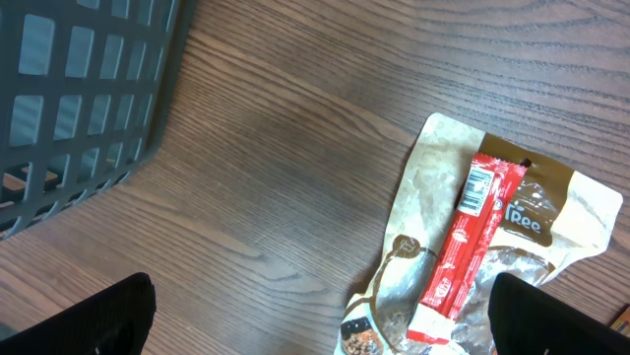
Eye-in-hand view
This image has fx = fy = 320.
### To move the red stick pack @ (495, 176) farther from the frame's centre, would a left or right pan of the camera help?
[A] left
[B] right
[A]

### If the robot shifts sideways to the camera's left, does it go away from or toward the snack bag @ (554, 228)?
[A] away from
[B] toward
[A]

